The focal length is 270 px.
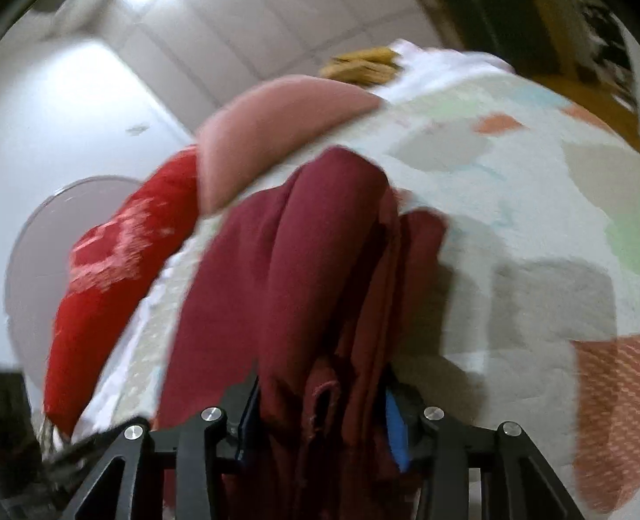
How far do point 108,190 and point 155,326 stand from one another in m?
1.540

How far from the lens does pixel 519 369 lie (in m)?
0.098

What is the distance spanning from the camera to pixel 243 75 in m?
1.754

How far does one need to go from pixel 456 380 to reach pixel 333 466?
0.072 metres

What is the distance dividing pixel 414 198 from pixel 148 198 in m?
0.647

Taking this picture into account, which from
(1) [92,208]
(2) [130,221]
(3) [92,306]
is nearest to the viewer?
(3) [92,306]

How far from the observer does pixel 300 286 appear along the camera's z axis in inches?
3.81

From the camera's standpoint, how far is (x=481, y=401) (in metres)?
0.098

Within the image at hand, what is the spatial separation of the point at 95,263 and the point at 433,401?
0.699m

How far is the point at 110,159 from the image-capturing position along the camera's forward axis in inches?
55.91

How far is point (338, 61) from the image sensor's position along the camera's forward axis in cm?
68.7

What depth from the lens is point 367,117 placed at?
17.86 inches

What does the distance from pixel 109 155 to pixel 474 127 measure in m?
2.128

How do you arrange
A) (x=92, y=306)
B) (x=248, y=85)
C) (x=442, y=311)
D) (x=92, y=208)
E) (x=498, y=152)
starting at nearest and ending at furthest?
1. (x=442, y=311)
2. (x=498, y=152)
3. (x=92, y=306)
4. (x=92, y=208)
5. (x=248, y=85)

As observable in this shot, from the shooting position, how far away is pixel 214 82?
1787 mm

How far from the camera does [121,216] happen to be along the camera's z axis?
586 mm

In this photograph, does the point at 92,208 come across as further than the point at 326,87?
Yes

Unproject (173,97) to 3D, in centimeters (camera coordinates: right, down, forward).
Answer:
(-127.2, -149.1, 185.1)

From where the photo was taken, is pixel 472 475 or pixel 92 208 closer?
pixel 472 475

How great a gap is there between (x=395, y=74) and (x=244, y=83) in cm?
170.3

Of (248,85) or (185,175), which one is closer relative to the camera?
(185,175)

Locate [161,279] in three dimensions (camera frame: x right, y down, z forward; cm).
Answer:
(-35.0, 3.4, 53.2)

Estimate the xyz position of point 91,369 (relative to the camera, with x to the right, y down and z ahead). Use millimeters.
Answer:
(-498, 218, 399)
